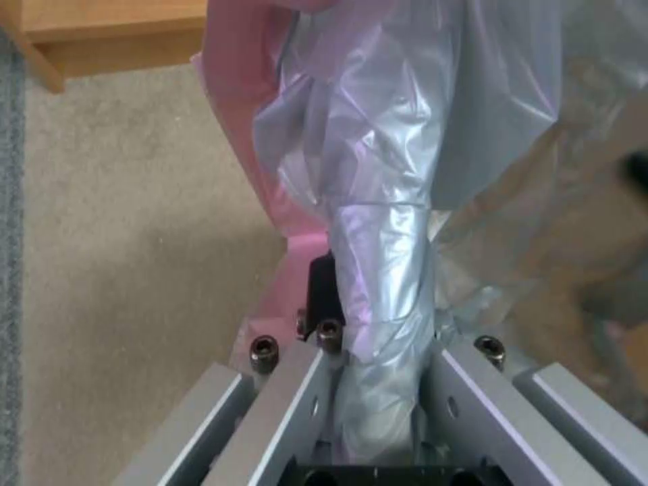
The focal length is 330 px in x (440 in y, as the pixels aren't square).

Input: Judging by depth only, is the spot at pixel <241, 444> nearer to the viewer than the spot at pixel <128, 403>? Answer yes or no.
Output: yes
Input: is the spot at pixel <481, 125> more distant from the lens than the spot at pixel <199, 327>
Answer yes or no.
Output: no
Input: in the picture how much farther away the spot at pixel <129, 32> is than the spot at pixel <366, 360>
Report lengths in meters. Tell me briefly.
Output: Approximately 0.275m.
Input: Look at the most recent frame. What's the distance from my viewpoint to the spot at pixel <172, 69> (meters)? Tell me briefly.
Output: About 0.429m.
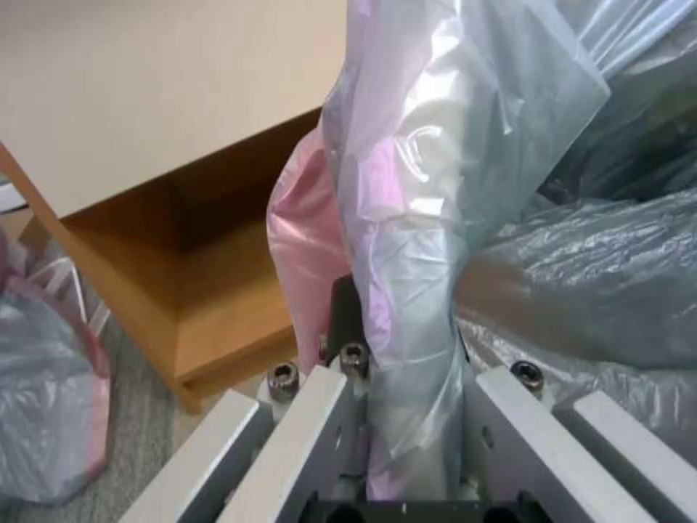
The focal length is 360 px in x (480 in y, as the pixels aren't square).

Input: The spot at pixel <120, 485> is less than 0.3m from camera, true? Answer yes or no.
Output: no
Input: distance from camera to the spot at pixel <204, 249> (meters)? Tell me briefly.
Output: Close to 0.606m.
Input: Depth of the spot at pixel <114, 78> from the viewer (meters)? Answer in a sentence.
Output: The camera is 0.273m from the spot at pixel <114, 78>.
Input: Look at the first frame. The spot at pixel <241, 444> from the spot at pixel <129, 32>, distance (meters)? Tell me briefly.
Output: Approximately 0.414m.
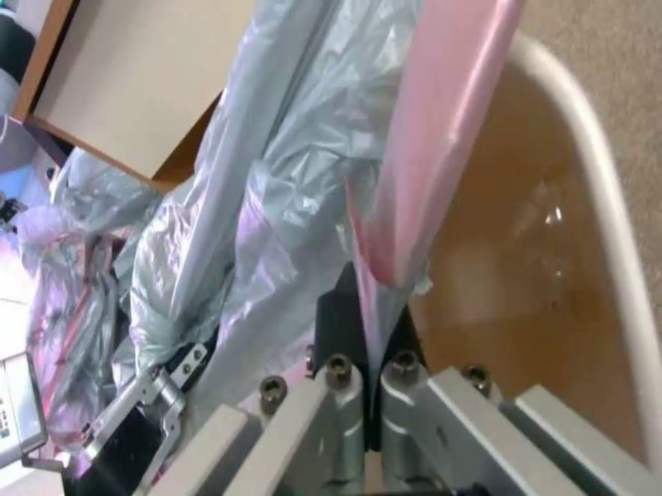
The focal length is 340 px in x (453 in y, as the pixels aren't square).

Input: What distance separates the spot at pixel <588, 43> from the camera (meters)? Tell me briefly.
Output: 0.444m.
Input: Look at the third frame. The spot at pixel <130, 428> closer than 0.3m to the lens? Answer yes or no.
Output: yes
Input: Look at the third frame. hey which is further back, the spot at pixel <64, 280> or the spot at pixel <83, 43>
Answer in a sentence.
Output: It would be the spot at pixel <64, 280>.
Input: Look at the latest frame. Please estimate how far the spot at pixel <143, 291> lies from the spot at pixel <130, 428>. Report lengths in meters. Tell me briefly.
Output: Straight line: 0.062m.
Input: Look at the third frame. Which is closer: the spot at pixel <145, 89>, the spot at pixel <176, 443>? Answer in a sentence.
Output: The spot at pixel <176, 443> is nearer the lens.
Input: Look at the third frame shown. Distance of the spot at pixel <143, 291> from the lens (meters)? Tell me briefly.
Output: Around 0.214m.
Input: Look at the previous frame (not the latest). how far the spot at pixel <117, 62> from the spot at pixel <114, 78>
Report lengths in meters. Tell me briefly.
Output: Just about 0.010m.
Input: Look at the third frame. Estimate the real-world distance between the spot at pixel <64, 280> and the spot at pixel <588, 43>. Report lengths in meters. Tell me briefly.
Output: Straight line: 1.170m.
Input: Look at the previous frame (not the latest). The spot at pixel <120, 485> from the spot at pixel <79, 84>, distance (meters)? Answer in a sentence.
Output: It's about 0.405m.
